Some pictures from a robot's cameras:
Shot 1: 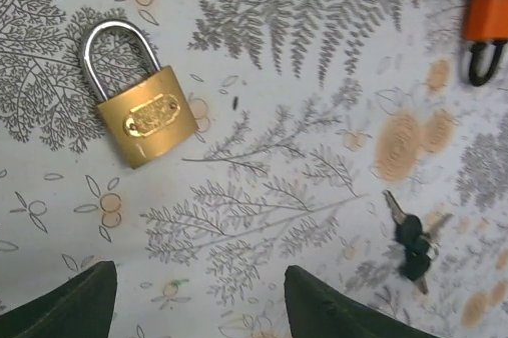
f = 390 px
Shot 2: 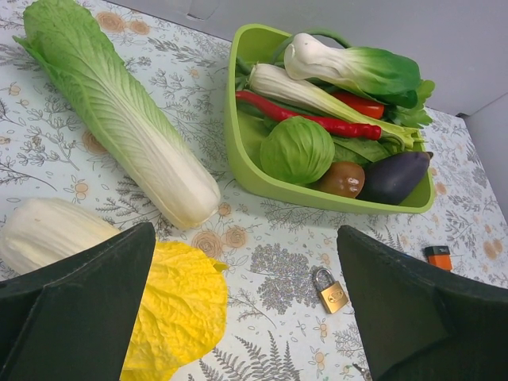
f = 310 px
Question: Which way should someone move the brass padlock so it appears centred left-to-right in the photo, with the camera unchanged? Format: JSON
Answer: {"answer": "left"}

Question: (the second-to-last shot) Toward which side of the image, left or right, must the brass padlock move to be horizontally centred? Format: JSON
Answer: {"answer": "right"}

